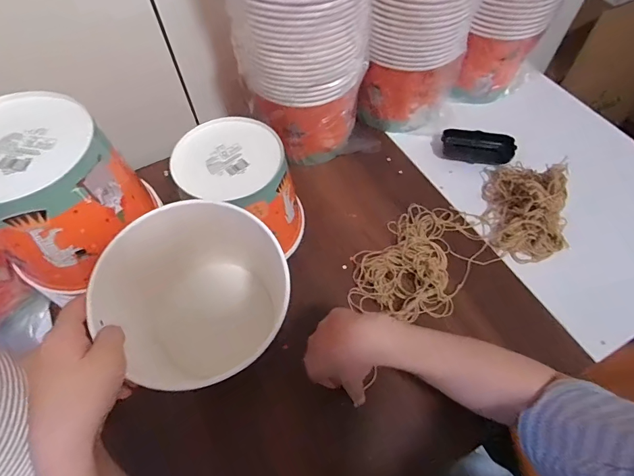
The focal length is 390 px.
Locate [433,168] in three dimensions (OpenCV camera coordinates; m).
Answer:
(0.189, -0.112, 0.628)

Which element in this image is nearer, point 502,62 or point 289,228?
point 289,228

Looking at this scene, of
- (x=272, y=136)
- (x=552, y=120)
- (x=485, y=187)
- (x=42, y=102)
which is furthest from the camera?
(x=552, y=120)

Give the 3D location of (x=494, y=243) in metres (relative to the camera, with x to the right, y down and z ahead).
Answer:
(0.248, 0.008, 0.542)

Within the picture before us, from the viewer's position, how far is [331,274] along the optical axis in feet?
1.727

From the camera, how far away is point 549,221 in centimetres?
52.2

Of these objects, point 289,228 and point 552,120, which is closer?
point 289,228

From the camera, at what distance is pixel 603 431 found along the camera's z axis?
0.285 metres

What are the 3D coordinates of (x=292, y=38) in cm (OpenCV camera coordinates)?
(-2.7, -21.6, 42.0)

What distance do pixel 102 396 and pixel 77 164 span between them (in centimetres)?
18.6

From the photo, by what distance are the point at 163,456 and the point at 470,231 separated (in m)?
0.473

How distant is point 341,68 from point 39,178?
0.342 metres

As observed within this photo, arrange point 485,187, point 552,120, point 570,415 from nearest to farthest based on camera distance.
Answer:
point 570,415
point 485,187
point 552,120

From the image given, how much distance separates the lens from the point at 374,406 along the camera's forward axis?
0.450 metres

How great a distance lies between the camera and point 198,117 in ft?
2.092

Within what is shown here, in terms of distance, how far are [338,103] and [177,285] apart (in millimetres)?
321

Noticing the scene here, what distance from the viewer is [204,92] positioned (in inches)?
23.38

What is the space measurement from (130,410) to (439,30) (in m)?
0.573

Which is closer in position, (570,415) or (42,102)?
(570,415)

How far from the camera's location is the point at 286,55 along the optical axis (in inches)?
17.36

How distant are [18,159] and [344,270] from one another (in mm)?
369

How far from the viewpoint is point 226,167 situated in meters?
0.453

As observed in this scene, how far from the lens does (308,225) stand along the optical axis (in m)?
0.562
